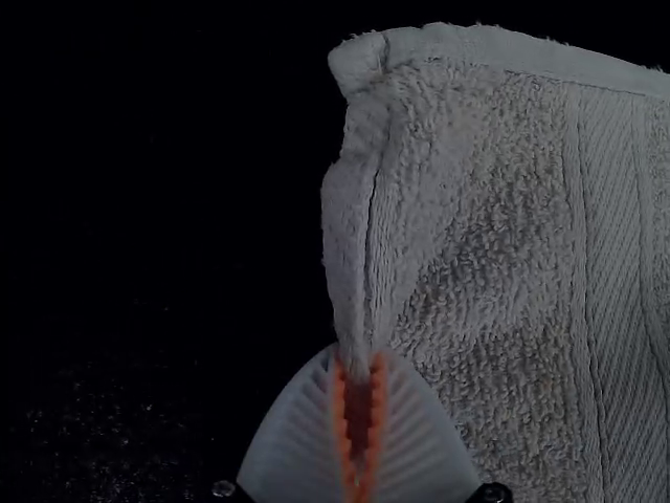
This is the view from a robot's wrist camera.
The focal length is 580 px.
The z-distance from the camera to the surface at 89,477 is 10.8 centimetres.
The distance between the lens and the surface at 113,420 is 11.1 centimetres.
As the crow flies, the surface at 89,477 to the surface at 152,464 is 1.7 centimetres.
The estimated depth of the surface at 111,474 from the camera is 10.8 centimetres.
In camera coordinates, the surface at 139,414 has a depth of 11.2 centimetres.
